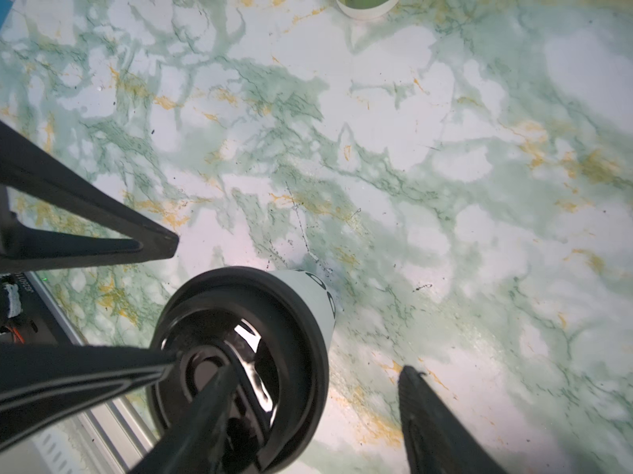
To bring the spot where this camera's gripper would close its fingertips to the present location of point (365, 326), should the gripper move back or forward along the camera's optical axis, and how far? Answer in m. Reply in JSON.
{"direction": "forward", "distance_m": 0.120}

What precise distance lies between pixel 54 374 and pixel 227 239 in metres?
0.18

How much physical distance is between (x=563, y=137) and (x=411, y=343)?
0.568ft

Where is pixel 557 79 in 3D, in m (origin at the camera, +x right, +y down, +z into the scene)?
(0.168, -0.103, 0.189)

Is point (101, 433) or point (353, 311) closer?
point (353, 311)

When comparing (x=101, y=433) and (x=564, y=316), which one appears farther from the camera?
(x=101, y=433)

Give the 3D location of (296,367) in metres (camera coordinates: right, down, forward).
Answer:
(-0.008, 0.049, 0.107)

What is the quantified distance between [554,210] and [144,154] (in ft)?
1.16

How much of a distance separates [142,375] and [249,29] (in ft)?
0.88

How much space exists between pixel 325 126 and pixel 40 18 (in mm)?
364

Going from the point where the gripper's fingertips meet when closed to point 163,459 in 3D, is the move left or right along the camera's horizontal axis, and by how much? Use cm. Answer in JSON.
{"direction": "left", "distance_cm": 3.5}

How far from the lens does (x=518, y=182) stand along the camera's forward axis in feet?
0.64

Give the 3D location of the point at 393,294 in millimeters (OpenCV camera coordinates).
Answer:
(60, 42, 212)

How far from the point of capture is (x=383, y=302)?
21.3cm

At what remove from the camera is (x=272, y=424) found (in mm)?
102

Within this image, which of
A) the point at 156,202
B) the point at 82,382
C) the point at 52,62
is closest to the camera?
the point at 82,382

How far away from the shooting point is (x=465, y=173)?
7.92 inches

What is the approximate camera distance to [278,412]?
4.04 inches

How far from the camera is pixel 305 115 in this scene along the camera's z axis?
0.743ft

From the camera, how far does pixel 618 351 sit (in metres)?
0.18

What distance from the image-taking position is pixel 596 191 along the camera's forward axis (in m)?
0.18

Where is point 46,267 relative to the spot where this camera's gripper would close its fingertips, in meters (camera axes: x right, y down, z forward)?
(-0.117, -0.036, 0.017)

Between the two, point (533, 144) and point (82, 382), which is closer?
point (82, 382)

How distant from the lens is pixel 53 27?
286 millimetres

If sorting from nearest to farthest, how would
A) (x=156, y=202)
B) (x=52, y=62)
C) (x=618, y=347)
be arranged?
(x=618, y=347) < (x=156, y=202) < (x=52, y=62)

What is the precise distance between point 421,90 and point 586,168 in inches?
4.81

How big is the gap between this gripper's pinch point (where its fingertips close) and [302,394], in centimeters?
1.6
